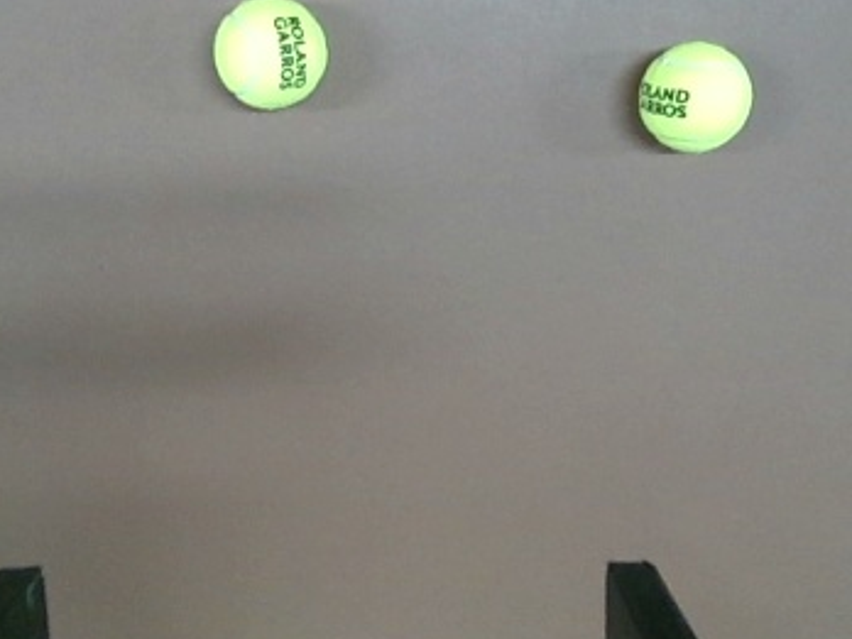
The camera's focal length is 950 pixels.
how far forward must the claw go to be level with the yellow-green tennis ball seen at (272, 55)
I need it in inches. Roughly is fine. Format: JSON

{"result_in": 17}

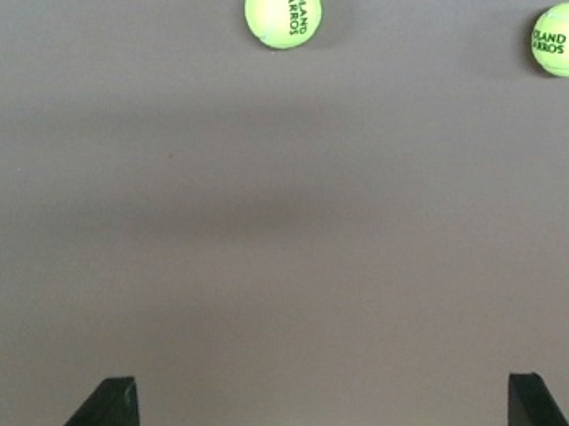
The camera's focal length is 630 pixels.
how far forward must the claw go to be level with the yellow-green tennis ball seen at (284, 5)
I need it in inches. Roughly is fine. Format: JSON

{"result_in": 16}

